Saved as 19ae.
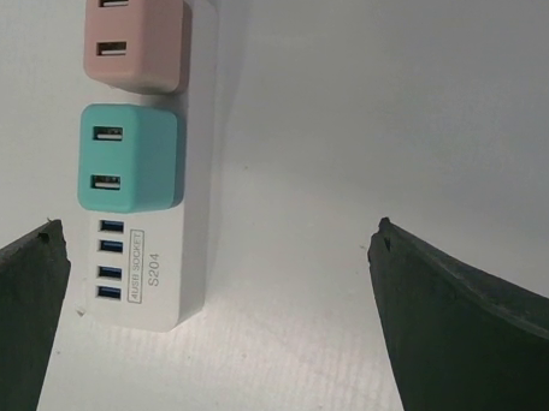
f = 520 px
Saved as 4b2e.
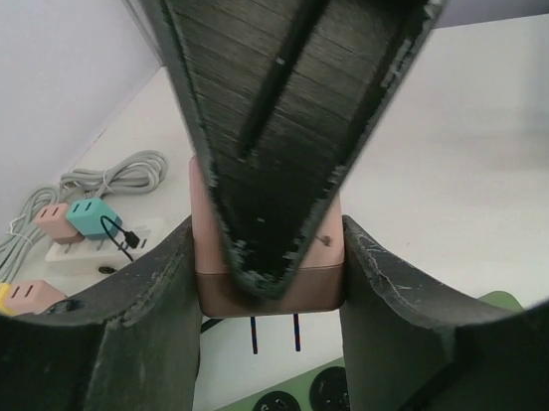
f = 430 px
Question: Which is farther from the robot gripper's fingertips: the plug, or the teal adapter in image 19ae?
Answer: The plug.

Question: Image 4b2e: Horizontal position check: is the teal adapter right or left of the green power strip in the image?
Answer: Left.

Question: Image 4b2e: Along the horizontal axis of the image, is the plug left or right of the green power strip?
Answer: Left.

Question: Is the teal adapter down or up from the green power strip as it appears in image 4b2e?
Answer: Up.

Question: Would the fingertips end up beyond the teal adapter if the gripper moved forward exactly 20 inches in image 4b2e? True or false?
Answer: True.

